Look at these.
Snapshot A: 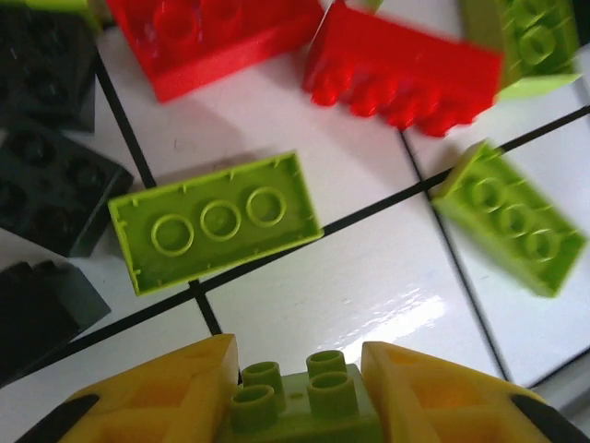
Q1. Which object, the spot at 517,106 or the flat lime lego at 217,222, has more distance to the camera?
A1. The spot at 517,106

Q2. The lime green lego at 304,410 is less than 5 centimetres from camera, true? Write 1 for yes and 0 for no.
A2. 0

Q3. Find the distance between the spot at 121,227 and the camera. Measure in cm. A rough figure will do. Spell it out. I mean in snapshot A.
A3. Eleven centimetres

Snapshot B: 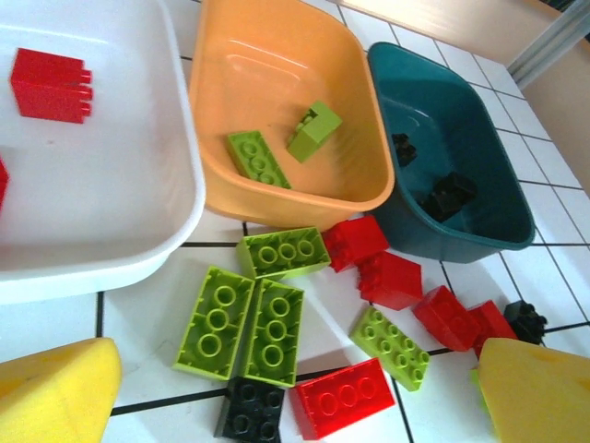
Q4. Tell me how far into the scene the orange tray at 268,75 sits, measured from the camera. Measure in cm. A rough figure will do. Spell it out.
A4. Thirty-nine centimetres

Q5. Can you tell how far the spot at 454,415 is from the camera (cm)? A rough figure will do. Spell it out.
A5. Twenty-eight centimetres

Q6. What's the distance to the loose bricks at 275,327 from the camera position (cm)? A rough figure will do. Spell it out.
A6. Twenty-four centimetres

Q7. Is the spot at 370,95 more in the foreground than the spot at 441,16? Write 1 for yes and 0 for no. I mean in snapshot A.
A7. 1

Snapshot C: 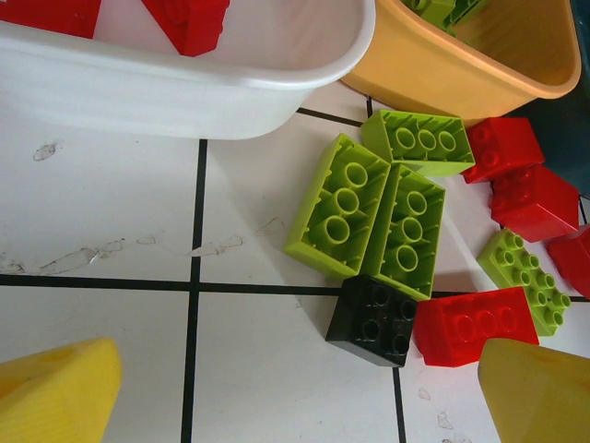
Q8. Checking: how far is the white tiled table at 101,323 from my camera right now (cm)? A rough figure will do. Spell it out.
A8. Fourteen centimetres

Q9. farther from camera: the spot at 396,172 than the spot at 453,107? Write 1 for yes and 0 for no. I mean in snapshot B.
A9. 0

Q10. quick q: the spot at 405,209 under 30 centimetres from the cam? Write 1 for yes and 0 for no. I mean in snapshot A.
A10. 1

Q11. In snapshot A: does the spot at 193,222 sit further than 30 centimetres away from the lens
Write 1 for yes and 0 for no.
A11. 0

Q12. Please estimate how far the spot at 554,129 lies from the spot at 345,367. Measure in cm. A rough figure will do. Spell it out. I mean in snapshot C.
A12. Twenty-one centimetres

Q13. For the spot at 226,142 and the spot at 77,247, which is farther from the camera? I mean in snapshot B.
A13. The spot at 226,142

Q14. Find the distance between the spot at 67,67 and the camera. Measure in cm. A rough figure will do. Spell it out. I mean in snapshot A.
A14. Eleven centimetres

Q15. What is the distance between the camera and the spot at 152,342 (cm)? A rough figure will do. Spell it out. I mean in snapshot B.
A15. Twenty-two centimetres

